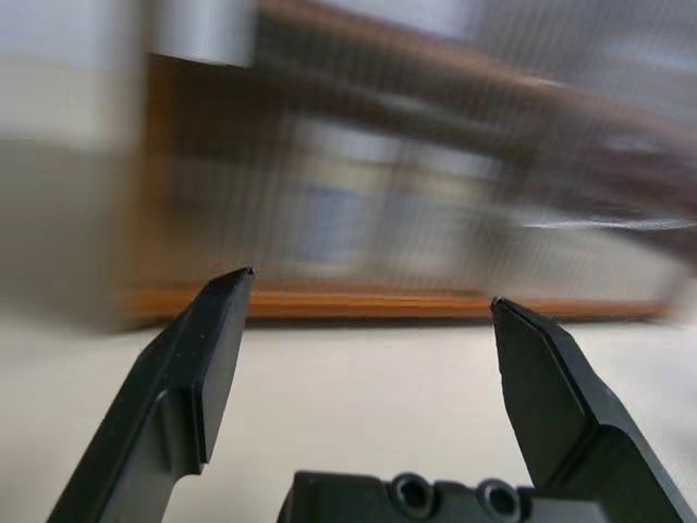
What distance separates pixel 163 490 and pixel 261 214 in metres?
0.134

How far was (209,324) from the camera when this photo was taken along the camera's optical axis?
3.02 inches

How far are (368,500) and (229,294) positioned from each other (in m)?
0.046

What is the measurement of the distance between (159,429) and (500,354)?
0.250 ft

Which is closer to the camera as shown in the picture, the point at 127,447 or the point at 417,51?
the point at 127,447

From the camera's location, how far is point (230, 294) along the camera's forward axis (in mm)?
86

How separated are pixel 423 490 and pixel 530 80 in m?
0.201

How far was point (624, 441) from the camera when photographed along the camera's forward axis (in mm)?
66

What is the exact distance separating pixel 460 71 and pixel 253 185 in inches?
4.11

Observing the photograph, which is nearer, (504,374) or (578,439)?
(578,439)

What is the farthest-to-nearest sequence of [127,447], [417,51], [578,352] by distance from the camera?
[417,51] → [578,352] → [127,447]

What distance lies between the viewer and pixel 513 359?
3.78 inches

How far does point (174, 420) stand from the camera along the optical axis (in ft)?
0.217

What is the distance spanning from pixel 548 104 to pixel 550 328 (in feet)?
0.548

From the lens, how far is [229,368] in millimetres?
85

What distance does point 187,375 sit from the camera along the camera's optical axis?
2.61 inches

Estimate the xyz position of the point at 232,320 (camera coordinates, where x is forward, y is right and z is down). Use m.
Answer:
(0.086, -0.023, 0.012)

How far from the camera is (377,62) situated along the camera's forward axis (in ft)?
0.560

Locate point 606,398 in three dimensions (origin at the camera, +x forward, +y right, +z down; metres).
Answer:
(0.071, 0.043, 0.023)

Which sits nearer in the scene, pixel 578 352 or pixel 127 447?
pixel 127 447

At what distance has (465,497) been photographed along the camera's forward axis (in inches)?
2.43

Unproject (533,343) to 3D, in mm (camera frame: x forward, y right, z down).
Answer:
(87, 38, 17)

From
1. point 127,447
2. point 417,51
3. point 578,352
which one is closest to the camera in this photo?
point 127,447
